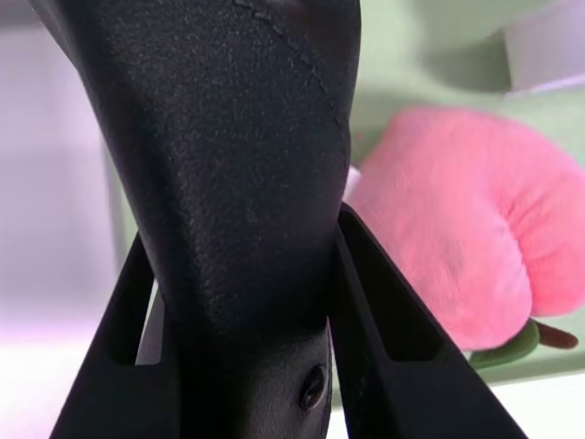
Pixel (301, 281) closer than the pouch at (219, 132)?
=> no
